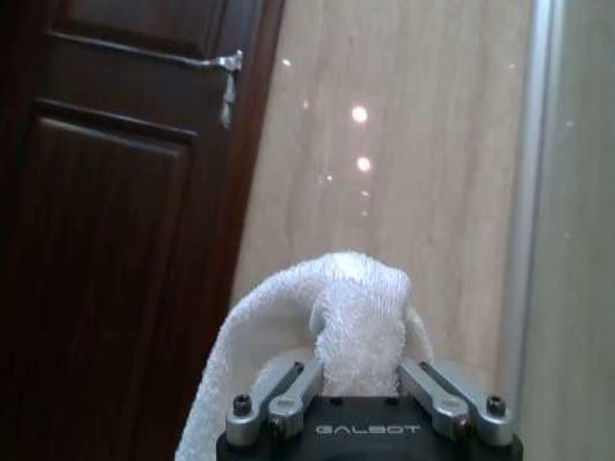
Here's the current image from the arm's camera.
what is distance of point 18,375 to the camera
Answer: 890 mm
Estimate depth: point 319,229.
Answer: 739 mm
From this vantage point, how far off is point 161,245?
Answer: 884 mm
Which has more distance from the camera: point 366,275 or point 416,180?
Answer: Point 416,180
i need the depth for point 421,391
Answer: 146 mm
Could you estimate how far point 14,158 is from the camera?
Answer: 969 mm
